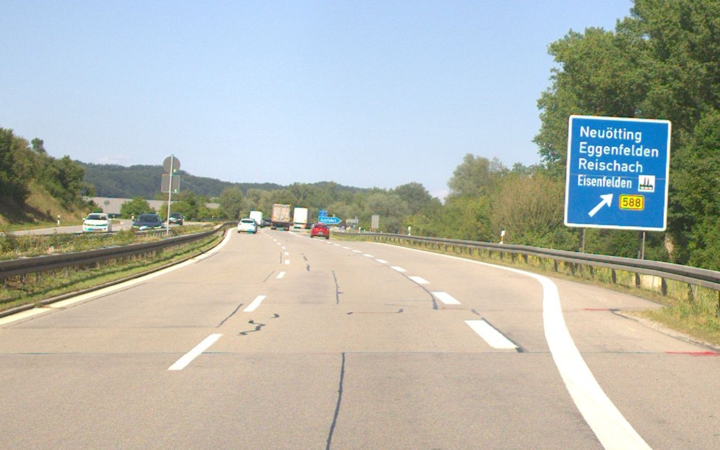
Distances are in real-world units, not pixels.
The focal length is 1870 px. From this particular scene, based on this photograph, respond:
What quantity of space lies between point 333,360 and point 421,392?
3.70m

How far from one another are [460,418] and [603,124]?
49922 millimetres

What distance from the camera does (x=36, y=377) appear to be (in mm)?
18472

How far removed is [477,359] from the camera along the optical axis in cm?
2027

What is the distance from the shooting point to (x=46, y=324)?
2714 centimetres

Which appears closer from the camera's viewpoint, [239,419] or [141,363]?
[239,419]

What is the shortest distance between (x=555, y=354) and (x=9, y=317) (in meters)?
11.1

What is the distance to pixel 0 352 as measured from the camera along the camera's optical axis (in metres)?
21.8

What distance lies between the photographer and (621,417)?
14.6m

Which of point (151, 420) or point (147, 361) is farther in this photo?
point (147, 361)

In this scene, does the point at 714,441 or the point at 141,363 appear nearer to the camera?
the point at 714,441

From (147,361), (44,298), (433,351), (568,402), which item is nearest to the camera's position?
(568,402)

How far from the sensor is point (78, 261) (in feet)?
130

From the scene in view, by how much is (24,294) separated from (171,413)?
19.2 metres

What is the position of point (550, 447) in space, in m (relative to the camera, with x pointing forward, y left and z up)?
(12.57, -1.28, -1.49)

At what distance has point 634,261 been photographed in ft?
147

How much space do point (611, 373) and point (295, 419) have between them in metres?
5.30

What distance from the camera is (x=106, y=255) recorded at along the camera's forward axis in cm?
4408

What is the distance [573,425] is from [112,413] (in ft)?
12.2

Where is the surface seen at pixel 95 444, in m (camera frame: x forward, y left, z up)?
(12.95, 1.83, -1.50)

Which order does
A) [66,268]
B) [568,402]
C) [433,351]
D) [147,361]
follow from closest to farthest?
[568,402] < [147,361] < [433,351] < [66,268]

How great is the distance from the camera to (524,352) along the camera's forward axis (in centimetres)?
2168

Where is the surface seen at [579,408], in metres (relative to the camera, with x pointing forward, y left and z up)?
(15.17, -1.79, -1.49)
